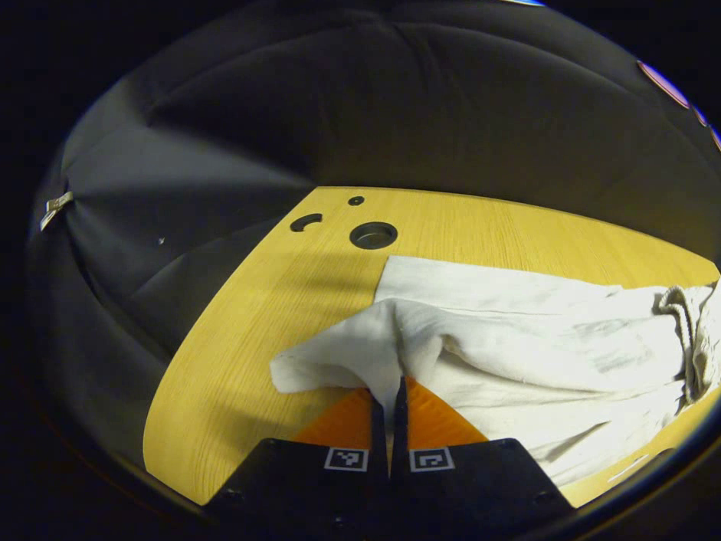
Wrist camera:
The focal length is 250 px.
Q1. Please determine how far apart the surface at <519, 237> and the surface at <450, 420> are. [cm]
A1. They're about 24.2 cm apart.

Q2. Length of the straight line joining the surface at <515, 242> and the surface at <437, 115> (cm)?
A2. Around 18.3 cm, point to point.

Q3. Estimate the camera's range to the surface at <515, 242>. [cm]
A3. Somewhere near 23.0 cm.

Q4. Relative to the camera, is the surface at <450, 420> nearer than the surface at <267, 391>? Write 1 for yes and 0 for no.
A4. 1

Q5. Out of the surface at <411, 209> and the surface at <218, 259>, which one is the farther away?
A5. The surface at <218, 259> is the more distant one.

